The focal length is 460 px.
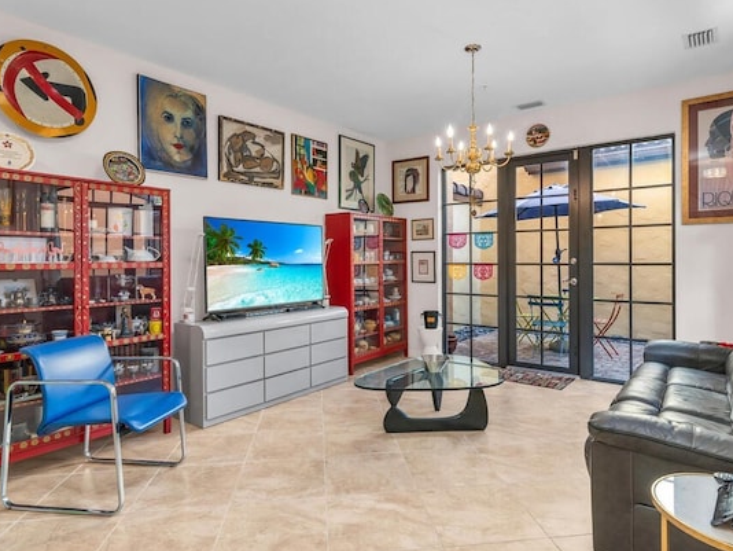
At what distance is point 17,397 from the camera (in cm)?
272

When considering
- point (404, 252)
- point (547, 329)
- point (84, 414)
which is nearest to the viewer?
point (84, 414)

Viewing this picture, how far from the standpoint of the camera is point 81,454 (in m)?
3.01

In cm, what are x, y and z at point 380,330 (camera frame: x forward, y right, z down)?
(538, 17, 64)

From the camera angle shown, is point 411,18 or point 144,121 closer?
point 411,18

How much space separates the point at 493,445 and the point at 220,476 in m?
1.69

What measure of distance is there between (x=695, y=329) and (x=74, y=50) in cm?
531

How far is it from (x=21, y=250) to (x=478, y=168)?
290 cm

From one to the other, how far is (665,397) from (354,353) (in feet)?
10.0

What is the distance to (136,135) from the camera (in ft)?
11.4

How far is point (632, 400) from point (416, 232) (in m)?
3.53

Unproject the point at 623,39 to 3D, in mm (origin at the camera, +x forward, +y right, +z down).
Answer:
(3114, 1780, -1631)

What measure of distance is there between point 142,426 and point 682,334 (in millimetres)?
4291

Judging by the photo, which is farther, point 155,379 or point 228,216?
point 228,216

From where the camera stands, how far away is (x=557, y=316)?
15.7 ft

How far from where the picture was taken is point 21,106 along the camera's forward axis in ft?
9.51

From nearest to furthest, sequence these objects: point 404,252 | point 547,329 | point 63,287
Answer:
point 63,287 → point 547,329 → point 404,252

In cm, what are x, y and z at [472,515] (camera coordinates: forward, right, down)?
(220, 51, 114)

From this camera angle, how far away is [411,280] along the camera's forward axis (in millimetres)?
5770

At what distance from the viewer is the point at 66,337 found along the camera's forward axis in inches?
116

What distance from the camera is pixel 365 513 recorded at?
225cm

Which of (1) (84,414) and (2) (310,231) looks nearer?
(1) (84,414)

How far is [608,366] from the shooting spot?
4.72 meters
